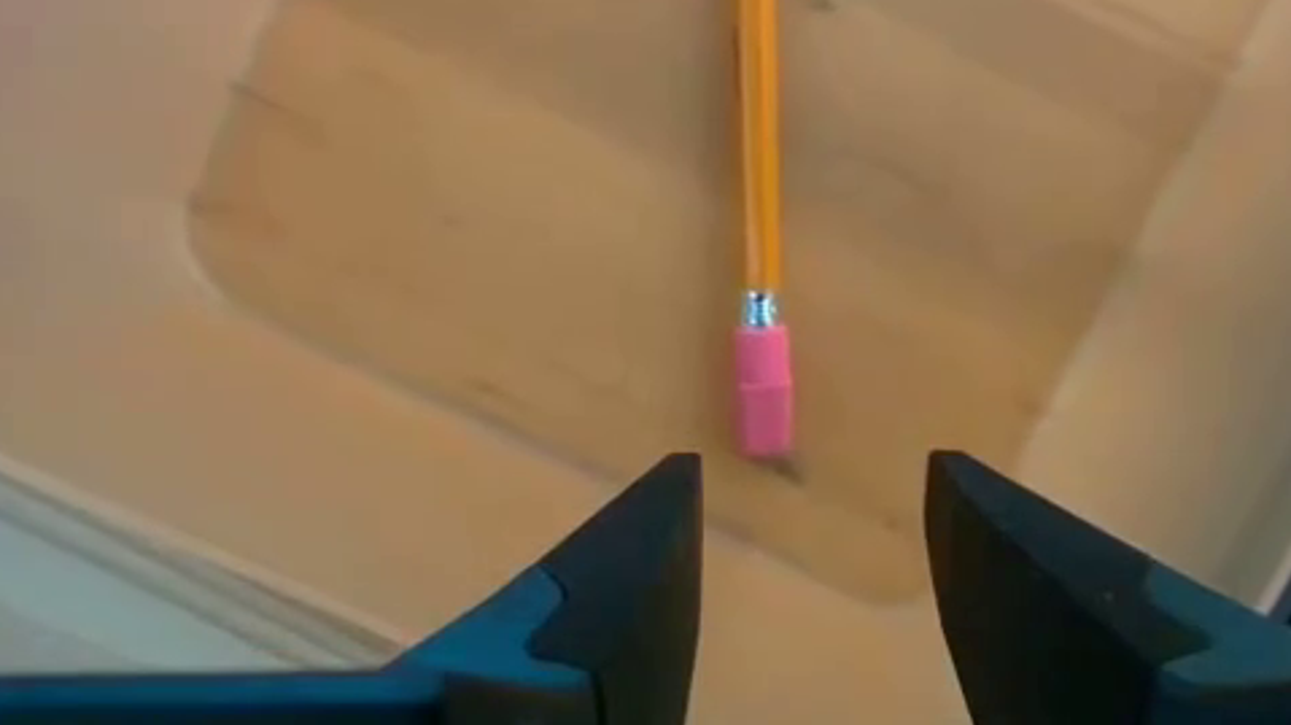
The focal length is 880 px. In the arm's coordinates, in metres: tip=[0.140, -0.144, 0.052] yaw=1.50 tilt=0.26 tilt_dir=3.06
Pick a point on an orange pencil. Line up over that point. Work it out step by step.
Orange pencil: at (753, 79)
Going straight down, the gripper lands at: (795, 405)
Offset right in the image ≈ -0.009 m
Offset up in the image ≈ 0.060 m
Image right, in the arm's axes = (cos(yaw), sin(yaw)) = (cos(1.50), sin(1.50)) = (0.071, 0.997)
Image up, in the arm's axes = (-sin(yaw), cos(yaw)) = (-0.997, 0.071)
Move = offset right × image right + offset up × image up = -0.009 × (0.071, 0.997) + 0.060 × (-0.997, 0.071) = (-0.060, -0.005) m
Target = tip + move = (0.140, -0.144) + (-0.060, -0.005) = (0.080, -0.149) m
Length of the move = √((-0.060)² + (-0.005)²) = 0.060 m
Lined up already (within 0.02 m)? 0.060 ≥ 0.02, so no
